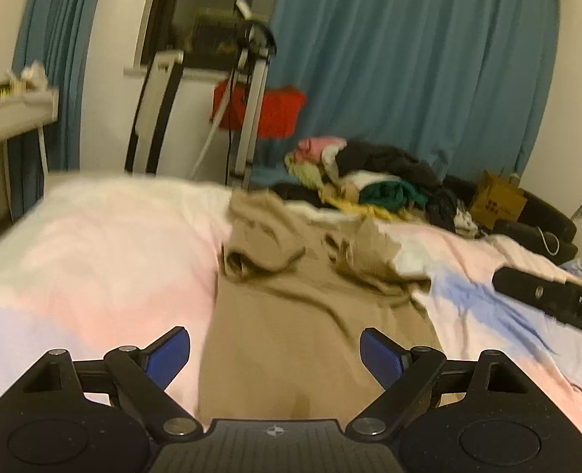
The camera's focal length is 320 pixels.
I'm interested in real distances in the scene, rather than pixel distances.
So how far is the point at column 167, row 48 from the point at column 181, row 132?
Just about 0.55m.
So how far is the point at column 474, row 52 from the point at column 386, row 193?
Just about 1.09m.
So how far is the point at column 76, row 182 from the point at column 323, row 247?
Just about 0.48m.
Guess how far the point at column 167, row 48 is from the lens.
The point at column 167, row 48 sits about 1.53m away.
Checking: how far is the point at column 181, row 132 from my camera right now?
I'd estimate 1.60m.
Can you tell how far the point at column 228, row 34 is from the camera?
Close to 1.54m.
